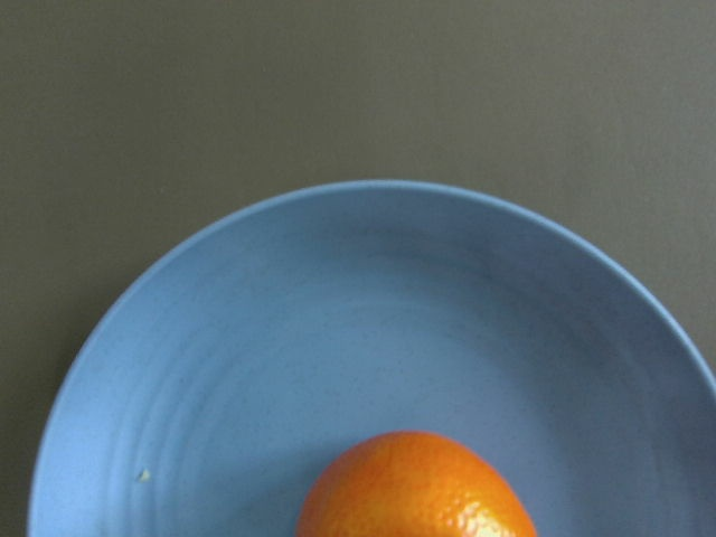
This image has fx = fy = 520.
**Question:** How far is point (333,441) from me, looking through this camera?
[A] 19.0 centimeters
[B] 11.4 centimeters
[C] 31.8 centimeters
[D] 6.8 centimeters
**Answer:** A

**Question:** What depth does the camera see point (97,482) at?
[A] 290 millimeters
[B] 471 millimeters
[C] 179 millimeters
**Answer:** C

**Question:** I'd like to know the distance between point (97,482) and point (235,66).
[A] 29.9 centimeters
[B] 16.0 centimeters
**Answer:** B

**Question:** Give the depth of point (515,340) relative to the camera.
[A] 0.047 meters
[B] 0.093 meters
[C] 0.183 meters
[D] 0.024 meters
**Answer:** C

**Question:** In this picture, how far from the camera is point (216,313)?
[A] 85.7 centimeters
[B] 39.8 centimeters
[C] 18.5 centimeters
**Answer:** C

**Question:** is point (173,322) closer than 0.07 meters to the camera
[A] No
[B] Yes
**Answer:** A

